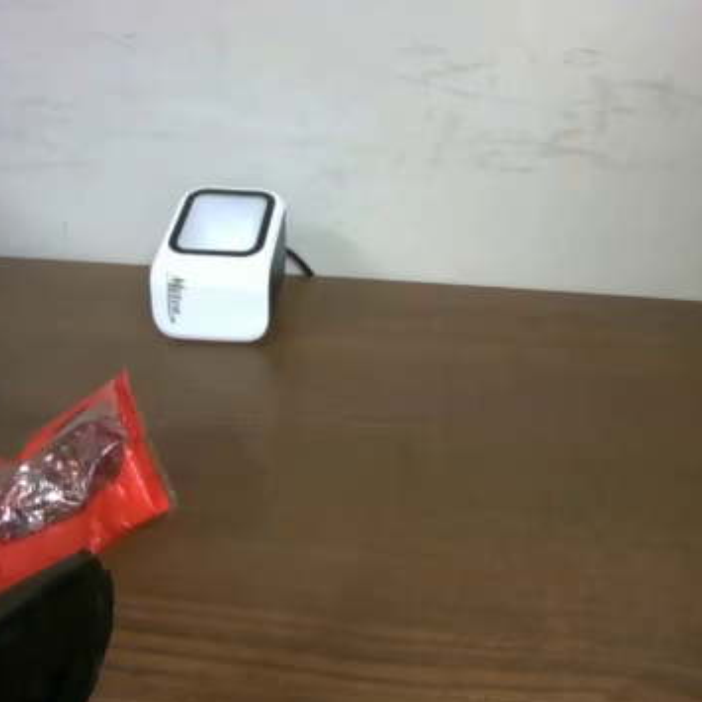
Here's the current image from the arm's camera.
If I push the white scanner from its left side, will it move toward the centre or away from the centre of the photo?
a: toward the centre b: away from the centre
a: toward the centre

Which side edge, left or right, would the white scanner leave the frame through if it took the shortest horizontal path out?
a: left b: right
a: left

